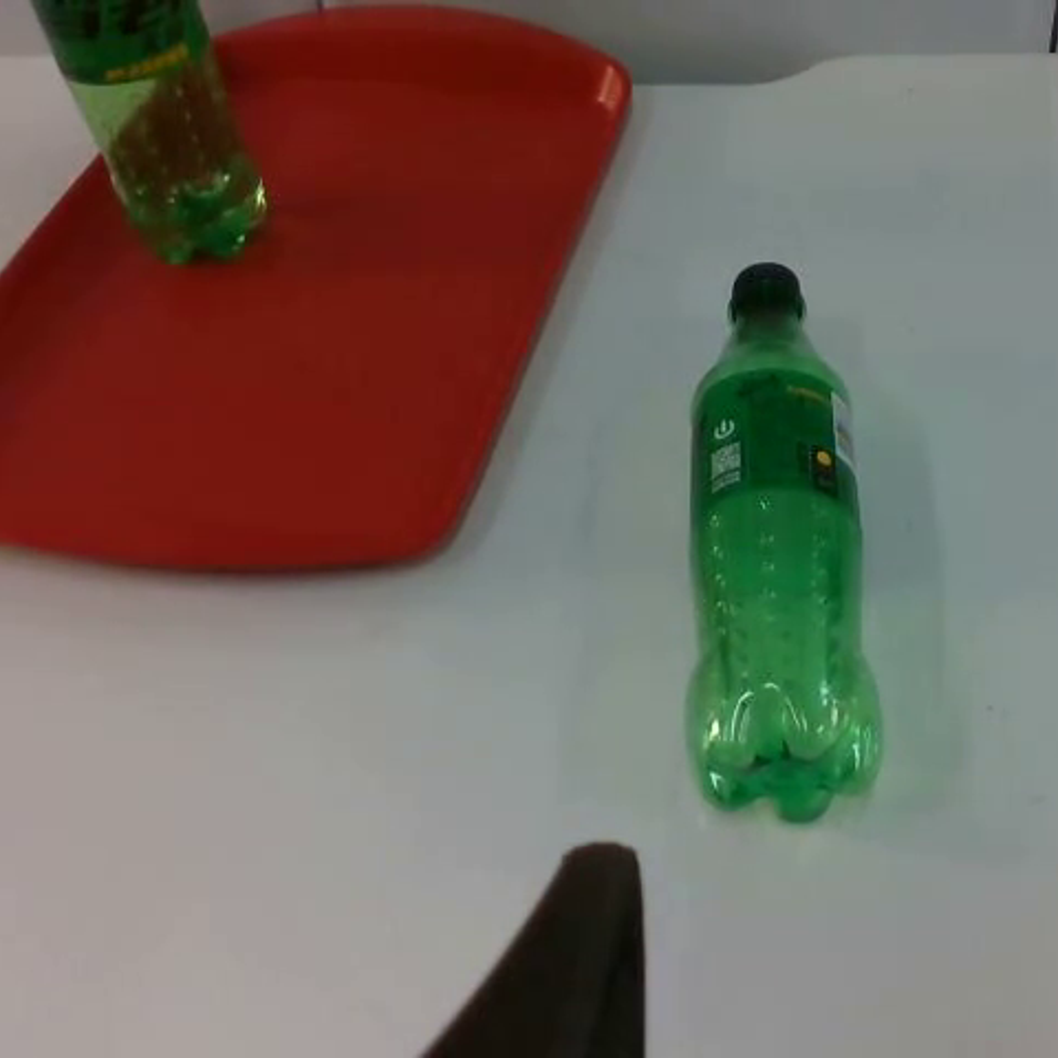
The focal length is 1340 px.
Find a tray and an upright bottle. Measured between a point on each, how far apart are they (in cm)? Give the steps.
Tray: pixel (287, 375), depth: about 58.9 cm
Upright bottle: pixel (157, 120), depth: about 58.5 cm
Offset across the image: about 12.2 cm
Depth offset = 58.9 - 58.5 = 0.4 cm
Straight-line distance = sqrt(offset across the image^2 + depth offset^2) = sqrt(12.2^2 + 0.4^2) = 12.2 cm
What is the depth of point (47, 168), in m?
0.706
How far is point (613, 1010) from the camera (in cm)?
8.9
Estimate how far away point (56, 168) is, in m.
0.705
